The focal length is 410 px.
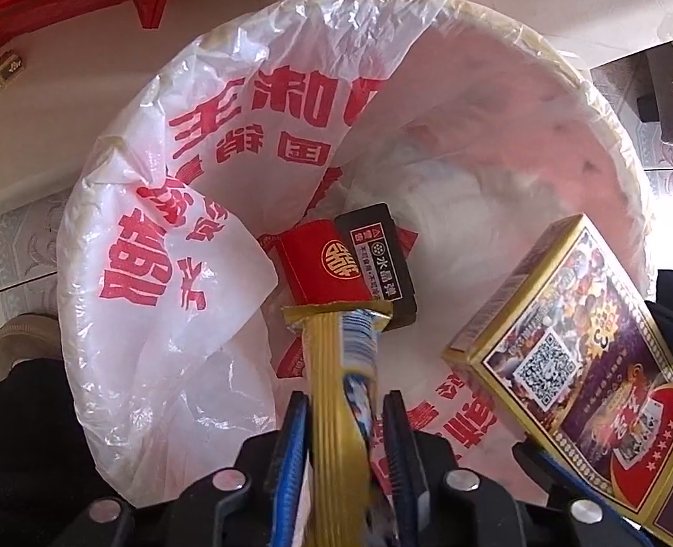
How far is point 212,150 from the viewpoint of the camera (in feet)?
0.560

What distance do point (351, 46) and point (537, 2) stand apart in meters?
0.113

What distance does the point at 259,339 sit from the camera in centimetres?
23.8

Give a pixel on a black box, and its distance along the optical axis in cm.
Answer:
(379, 259), 33.3 cm

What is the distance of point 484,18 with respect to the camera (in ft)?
0.398

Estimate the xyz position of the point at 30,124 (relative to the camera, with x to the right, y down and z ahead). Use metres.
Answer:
(-0.220, -0.112, 0.220)

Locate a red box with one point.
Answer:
[327, 269]

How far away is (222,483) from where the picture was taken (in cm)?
7.3

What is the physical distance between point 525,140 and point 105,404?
214 mm

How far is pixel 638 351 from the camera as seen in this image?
102 millimetres

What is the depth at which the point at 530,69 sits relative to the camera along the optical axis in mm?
135

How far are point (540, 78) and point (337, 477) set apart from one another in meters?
0.160

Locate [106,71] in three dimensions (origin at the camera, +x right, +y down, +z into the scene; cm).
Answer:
(-15.9, -14.3, 22.6)

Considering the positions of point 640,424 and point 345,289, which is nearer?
point 640,424

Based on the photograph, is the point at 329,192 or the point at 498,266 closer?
the point at 498,266

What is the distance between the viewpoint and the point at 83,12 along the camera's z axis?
0.686 ft

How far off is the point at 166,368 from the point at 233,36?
0.404ft

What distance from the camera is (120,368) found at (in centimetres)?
12.9

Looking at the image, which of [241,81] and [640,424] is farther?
[241,81]
